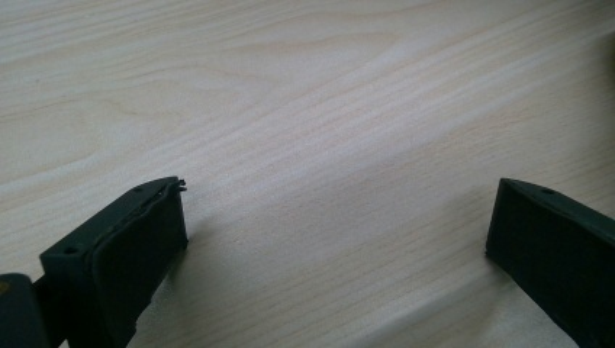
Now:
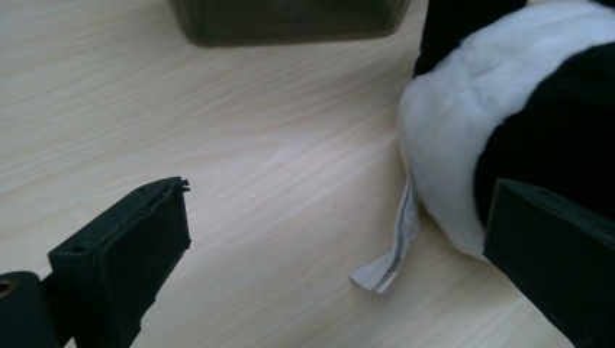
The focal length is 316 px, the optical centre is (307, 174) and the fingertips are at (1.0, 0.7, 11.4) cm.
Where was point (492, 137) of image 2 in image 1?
out of view
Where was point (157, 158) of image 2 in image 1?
[208, 40]
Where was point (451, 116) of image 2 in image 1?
out of view
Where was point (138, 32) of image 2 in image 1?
out of view
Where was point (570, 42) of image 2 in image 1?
out of view
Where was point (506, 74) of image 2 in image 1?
out of view
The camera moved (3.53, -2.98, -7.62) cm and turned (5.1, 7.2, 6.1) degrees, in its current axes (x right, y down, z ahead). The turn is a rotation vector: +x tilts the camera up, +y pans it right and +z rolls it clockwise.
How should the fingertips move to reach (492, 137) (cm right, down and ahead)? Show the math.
Match in image 1: out of view, so can't triangulate
Depth ≈ 12.6 cm
Right of the camera = (x − centre x) × depth ÷ focal length = (492 − 307) × 12.6 ÷ 316 = 7.4 cm
Down from the camera = (y − centre y) × depth ÷ focal length = (137 − 174) × 12.6 ÷ 316 = -1.5 cm
From the fingertips = (right, down, depth) − fingertips = (7.4, -1.5, 12.6) − (1.0, 0.7, 11.4) = (6.4, -2.2, 1.2) cm
Is that point where the fingertips would close? no
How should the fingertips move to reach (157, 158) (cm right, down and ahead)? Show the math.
Match in image 1: (208, 40)
Lens distortion: small
Corrected for the turn = (208, 40) rotated by (-5.1, -7.2, -6.1) degrees = (154, 80)
Parallax in y = 80 − 158 = -78 px
Pixels from centre = 80 − 174 = -94 px
Depth = (focal length × move down − pixels from centre × move ahead) ÷ parallax = (316 × (-2.98) − (-94) × (-7.62)) ÷ (-78) = (-941.68 − 716.28) ÷ (-78) = -1657.96 ÷ (-78) = 21.3 cm
Right of the camera = (x − centre x) × depth ÷ focal length = (157 − 307) × 21.3 ÷ 316 = -10.1 cm
Down from the camera = (y − centre y) × depth ÷ focal length = (158 − 174) × 21.3 ÷ 316 = -1.1 cm
From the fingertips = (right, down, depth) − fingertips = (-10.1, -1.1, 21.3) − (1.0, 0.7, 11.4) = (-11.1, -1.8, 9.9) cm
Is that point where the fingertips would close? no
